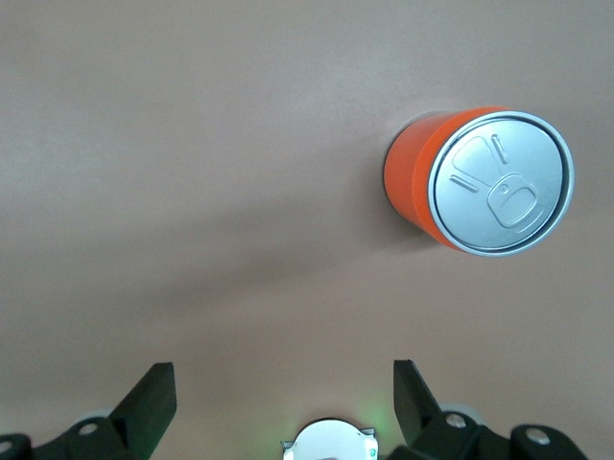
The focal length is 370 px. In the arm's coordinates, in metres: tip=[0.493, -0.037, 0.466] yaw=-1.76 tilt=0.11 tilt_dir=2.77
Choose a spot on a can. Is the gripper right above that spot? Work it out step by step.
Can: pixel (481, 176)
Going straight down, the gripper lands at: (305, 203)
Gap right in the picture: about 0.199 m
Gap up in the picture: about 0.061 m
Picture right, in the arm's axes = (cos(yaw), sin(yaw)) = (cos(-1.76), sin(-1.76)) = (-0.188, -0.982)
Picture up, in the arm's axes = (-sin(yaw), cos(yaw)) = (0.982, -0.188)
Move = gap right * picture right + gap up * picture up = 0.199 * (-0.188, -0.982) + 0.061 * (0.982, -0.188) = (0.022, -0.207) m
Goal = tip + move = (0.493, -0.037) + (0.022, -0.207) = (0.515, -0.244) m
Length of the move = sqrt(0.022^2 + (-0.207)^2) = 0.208 m
Lined up (within 0.02 m)? 0.208 >= 0.02, so no
